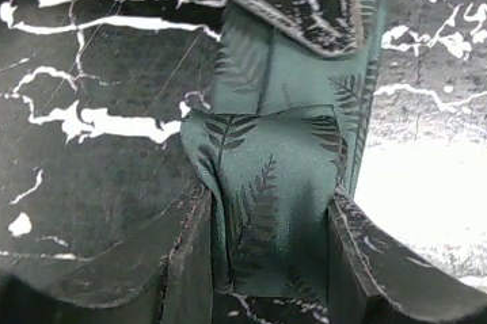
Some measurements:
Quick sanity check: is the green fabric at pixel 257,147 closer than 4 cm to the end effector tips? -> Yes.
